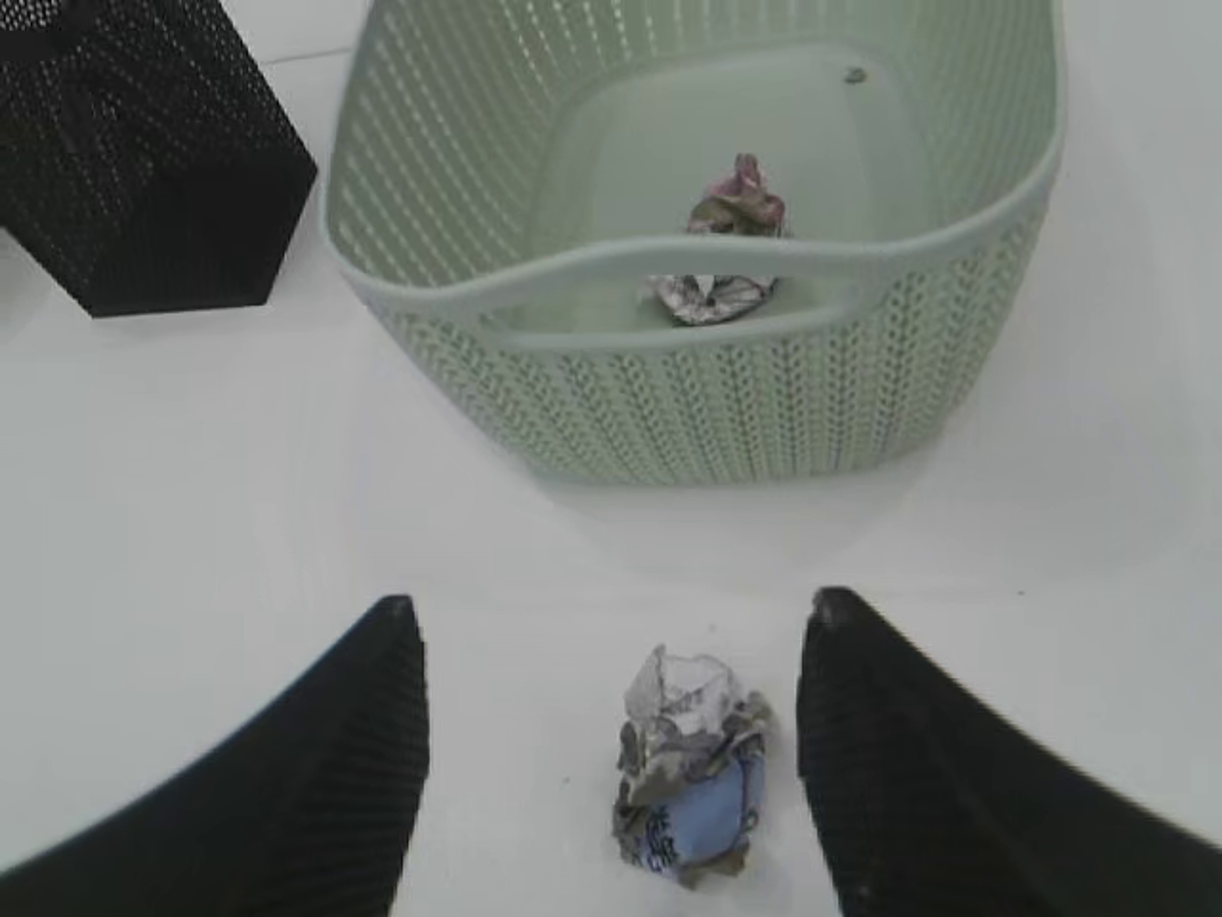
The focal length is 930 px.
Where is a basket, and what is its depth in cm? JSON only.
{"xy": [531, 144], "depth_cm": 32.1}
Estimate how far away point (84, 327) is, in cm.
34.6
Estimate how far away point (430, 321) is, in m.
0.182
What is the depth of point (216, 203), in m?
0.307
